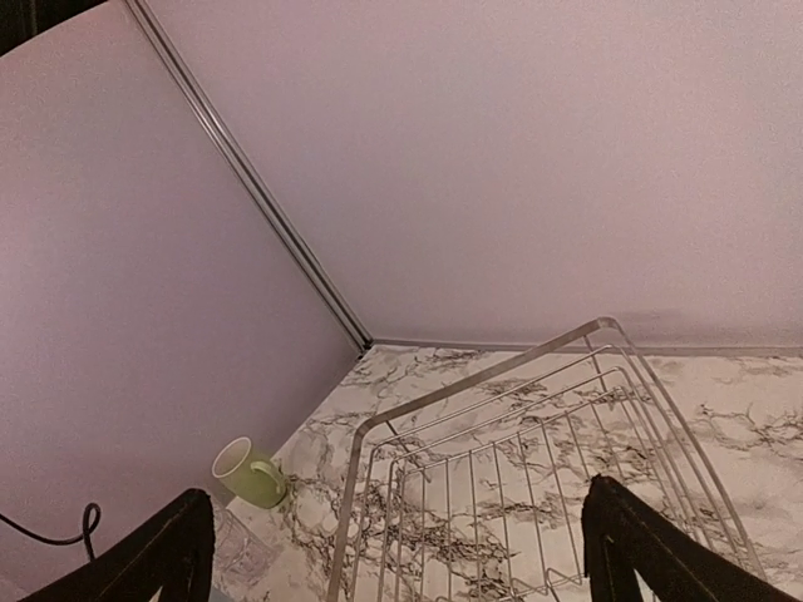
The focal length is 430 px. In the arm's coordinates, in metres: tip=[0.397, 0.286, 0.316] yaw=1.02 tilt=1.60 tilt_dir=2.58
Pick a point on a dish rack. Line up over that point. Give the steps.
Dish rack: pixel (461, 507)
Spot straight below the gripper: below the picture
Error right in the picture ≈ -0.086 m
Error up in the picture ≈ 0.244 m
Picture right, in the arm's axes = (cos(yaw), sin(yaw)) = (cos(1.02), sin(1.02)) = (0.523, 0.852)
Picture up, in the arm's axes = (-sin(yaw), cos(yaw)) = (-0.852, 0.523)
Move = error right · picture right + error up · picture up = -0.086 · (0.523, 0.852) + 0.244 · (-0.852, 0.523) = (-0.253, 0.054) m
New position = tip + move = (0.397, 0.286) + (-0.253, 0.054) = (0.144, 0.340) m
Length of the move = √((-0.253)² + 0.054²) = 0.259 m
Already lined up (within 0.02 m)? 0.259 ≥ 0.02, so no
